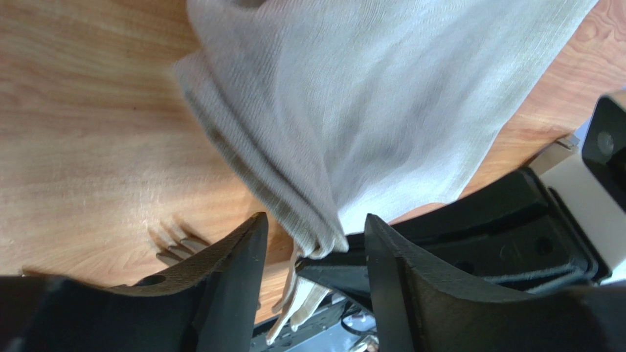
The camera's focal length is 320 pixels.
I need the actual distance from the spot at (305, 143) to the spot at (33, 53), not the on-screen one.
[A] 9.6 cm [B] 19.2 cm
A
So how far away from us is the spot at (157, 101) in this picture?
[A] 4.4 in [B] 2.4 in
A
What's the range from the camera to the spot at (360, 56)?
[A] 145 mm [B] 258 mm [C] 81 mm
A
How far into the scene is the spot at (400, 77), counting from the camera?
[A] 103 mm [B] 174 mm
B
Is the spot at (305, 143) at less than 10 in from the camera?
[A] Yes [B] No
A
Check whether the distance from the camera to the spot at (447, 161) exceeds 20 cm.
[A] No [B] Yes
B
